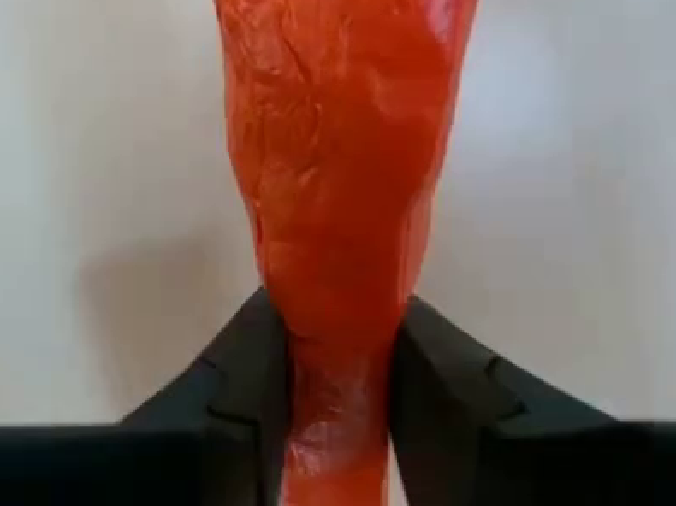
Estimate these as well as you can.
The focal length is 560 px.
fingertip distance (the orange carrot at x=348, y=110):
54 millimeters
